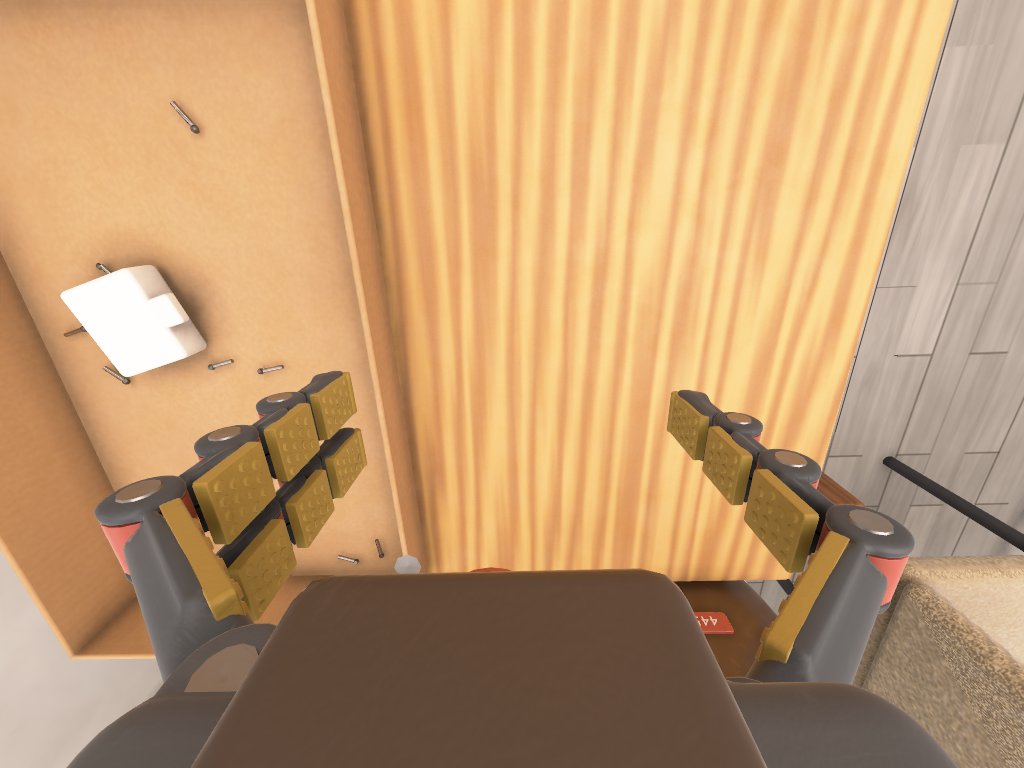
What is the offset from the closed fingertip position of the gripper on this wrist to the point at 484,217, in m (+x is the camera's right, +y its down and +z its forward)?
(-0.028, -0.180, 0.223)

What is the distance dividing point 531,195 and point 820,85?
0.890 feet

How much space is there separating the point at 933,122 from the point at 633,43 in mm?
1175

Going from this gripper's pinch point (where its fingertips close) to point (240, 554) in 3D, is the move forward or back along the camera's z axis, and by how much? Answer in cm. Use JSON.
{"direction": "back", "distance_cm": 6.5}

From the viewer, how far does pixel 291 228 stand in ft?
1.288

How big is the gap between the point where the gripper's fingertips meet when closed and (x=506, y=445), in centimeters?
32.1

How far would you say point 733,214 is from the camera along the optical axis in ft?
1.271

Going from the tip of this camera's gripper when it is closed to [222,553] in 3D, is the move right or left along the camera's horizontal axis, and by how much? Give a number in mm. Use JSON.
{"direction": "left", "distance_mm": 78}

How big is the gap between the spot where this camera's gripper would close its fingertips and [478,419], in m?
0.307

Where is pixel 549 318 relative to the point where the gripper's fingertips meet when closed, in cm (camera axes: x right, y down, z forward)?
(4.1, -8.5, 25.8)

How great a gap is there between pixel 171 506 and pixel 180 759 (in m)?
0.059

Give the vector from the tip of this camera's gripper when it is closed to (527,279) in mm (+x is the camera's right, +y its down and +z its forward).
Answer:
(16, -123, 244)

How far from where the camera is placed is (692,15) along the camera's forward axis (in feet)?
1.094

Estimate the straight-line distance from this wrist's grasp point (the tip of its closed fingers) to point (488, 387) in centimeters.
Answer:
29.0

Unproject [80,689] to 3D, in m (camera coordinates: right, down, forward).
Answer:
(-1.408, 0.997, 1.276)

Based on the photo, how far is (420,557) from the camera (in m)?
0.519

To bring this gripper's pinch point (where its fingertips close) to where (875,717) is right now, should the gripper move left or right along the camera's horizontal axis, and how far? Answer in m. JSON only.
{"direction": "right", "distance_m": 0.036}

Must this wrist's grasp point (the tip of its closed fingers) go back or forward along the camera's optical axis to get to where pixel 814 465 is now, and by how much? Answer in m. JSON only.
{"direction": "back", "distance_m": 0.061}

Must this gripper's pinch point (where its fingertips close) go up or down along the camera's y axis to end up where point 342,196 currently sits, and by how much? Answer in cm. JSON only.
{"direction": "up", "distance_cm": 17.0}

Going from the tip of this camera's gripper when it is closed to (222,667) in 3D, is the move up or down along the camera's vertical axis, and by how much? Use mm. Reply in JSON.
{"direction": "down", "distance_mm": 22}
